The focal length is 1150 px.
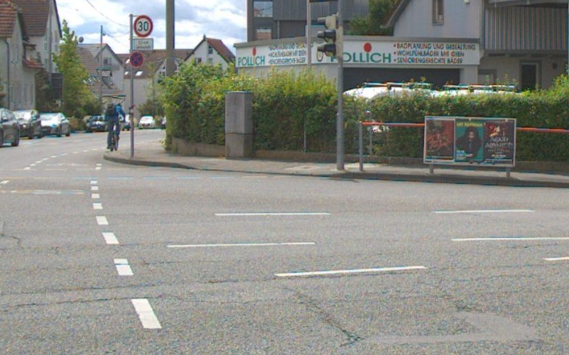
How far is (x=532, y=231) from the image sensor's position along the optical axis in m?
12.8

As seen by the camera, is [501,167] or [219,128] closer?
[501,167]

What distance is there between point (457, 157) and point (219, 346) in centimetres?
1655

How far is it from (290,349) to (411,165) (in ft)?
59.7

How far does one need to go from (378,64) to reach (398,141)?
9937 millimetres

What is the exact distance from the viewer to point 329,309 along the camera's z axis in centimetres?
817

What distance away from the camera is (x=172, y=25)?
3720cm

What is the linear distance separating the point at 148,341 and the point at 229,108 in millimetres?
21969

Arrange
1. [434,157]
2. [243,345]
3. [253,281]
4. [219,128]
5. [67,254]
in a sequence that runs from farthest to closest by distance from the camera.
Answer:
[219,128]
[434,157]
[67,254]
[253,281]
[243,345]

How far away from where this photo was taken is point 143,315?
7.71 metres

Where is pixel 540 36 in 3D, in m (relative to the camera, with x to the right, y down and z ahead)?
(8.57, -4.47, 37.61)

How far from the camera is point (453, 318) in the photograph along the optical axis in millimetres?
8061

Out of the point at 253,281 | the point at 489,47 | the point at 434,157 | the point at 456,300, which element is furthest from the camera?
the point at 489,47

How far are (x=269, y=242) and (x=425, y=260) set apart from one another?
70.1 inches

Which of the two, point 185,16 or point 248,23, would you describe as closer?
point 185,16

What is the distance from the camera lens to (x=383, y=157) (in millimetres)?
25623

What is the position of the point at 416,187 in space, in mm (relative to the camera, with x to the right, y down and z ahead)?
(2386, 179, 20663)

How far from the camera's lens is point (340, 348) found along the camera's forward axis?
702 cm

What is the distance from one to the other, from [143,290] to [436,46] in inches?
1117

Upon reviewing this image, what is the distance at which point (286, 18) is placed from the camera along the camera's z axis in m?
60.7

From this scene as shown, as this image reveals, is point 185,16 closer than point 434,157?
No

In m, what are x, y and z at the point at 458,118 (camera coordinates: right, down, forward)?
(3.52, -1.12, 23.03)

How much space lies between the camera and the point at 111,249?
10.8 m
